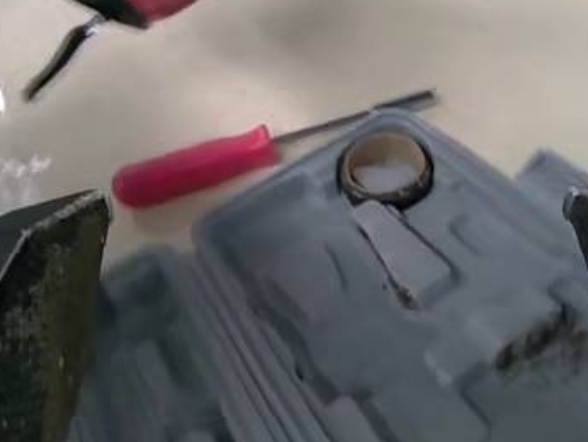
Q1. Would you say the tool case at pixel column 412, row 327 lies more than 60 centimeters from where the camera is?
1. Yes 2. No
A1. 2. No

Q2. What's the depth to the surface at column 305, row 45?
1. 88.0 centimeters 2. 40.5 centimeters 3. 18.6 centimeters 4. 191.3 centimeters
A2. 2. 40.5 centimeters

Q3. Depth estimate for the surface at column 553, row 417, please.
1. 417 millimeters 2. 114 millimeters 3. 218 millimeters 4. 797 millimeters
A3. 3. 218 millimeters

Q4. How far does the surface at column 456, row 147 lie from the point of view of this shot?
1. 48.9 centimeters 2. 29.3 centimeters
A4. 2. 29.3 centimeters

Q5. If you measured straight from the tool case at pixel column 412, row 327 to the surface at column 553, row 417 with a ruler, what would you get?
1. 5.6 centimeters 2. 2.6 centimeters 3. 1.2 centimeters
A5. 1. 5.6 centimeters

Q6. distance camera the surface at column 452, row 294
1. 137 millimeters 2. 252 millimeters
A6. 2. 252 millimeters

